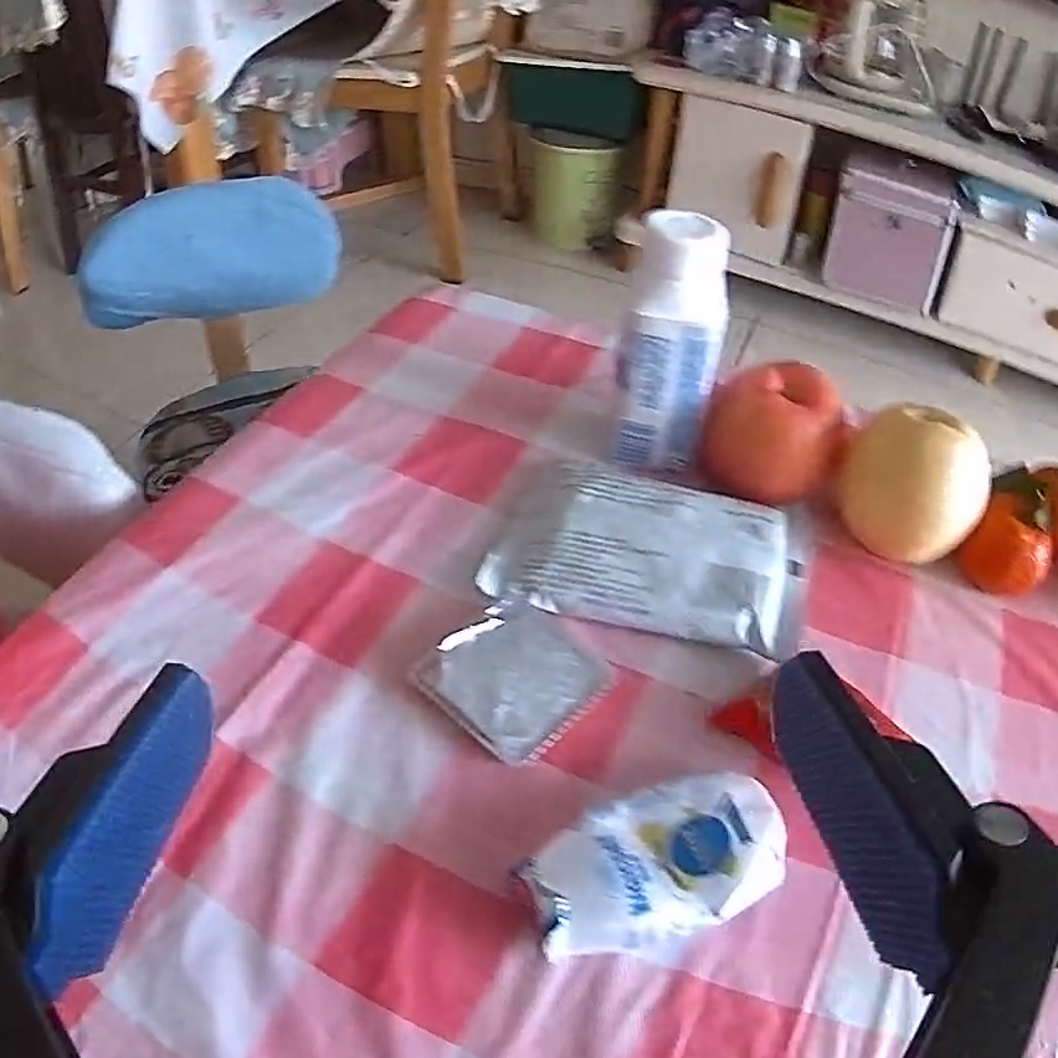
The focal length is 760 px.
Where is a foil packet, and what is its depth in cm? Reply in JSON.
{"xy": [601, 543], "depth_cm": 34.4}
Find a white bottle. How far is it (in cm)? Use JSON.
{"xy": [677, 319], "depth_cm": 34.3}
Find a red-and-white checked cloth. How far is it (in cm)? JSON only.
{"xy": [332, 1037], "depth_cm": 19.4}
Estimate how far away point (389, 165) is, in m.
1.924
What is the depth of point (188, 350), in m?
1.345
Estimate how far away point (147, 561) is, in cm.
35.3
